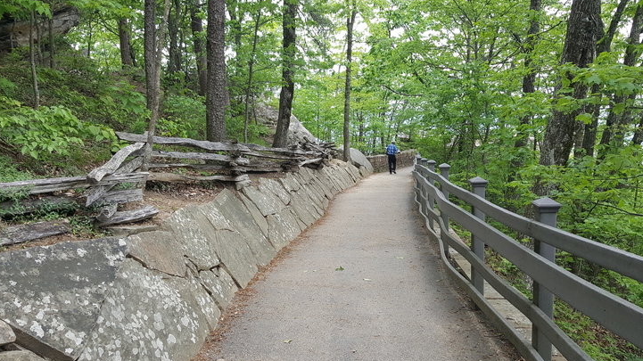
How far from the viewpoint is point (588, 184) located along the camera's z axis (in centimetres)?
531

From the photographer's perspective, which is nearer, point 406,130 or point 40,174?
point 40,174

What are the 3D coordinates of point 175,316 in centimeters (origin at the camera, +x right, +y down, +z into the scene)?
(-131, 122, 332)

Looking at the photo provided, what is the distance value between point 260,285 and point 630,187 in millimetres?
5717

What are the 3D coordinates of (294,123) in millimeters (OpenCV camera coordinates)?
(-1420, -3042, 19545)

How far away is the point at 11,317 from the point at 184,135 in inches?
263

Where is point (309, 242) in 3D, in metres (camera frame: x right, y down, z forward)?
(-0.22, 1.19, 7.10)

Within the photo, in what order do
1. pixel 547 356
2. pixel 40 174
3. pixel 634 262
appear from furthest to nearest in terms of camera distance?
1. pixel 40 174
2. pixel 547 356
3. pixel 634 262

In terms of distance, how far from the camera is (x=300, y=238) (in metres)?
7.44

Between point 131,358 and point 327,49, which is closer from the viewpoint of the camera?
point 131,358

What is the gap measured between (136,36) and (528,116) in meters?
17.1

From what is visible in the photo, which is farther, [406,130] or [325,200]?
[406,130]

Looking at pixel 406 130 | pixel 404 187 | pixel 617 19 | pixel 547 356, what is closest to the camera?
pixel 547 356

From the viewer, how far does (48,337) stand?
7.64 feet

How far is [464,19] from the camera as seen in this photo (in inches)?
544

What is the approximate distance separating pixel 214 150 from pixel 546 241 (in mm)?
5447

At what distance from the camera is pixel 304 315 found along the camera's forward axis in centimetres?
402

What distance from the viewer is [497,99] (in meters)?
9.93

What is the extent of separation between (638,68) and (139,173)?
5.82 meters

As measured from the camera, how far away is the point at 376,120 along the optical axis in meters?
28.8

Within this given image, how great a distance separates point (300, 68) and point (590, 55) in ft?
24.5

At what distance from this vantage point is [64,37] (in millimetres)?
11049

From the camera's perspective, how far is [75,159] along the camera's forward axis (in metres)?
5.63
